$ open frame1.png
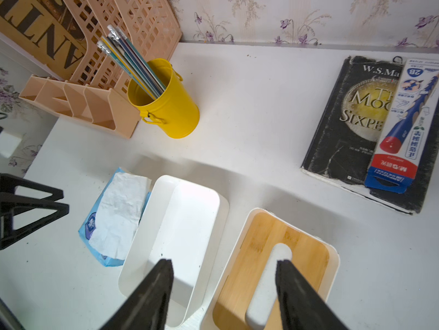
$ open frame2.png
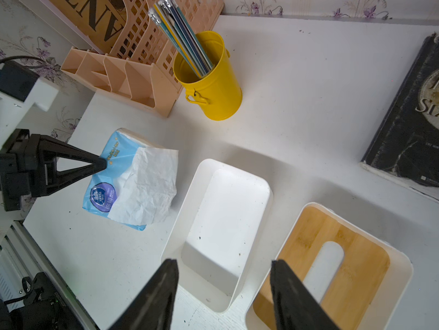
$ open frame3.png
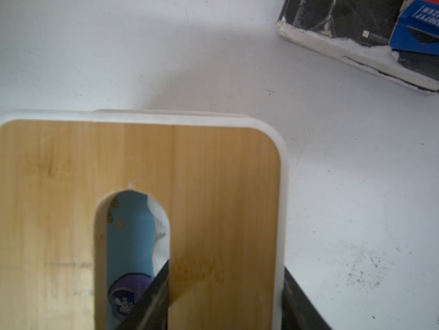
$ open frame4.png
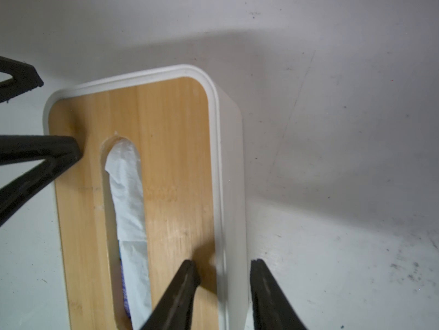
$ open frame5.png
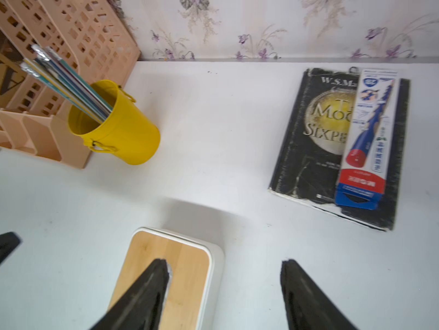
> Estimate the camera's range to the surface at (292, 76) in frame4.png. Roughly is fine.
13 cm
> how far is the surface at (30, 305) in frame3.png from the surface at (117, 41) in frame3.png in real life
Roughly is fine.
18 cm
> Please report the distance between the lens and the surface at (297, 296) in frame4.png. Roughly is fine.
14 cm
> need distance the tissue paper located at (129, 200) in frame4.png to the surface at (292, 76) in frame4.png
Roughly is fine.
13 cm
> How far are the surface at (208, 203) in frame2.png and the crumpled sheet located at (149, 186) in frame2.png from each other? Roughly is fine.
12 cm
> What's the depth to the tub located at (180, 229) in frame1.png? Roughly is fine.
35 cm
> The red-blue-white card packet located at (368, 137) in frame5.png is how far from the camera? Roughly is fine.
25 cm
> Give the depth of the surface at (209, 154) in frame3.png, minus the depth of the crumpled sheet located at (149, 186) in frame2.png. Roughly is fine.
-21 cm
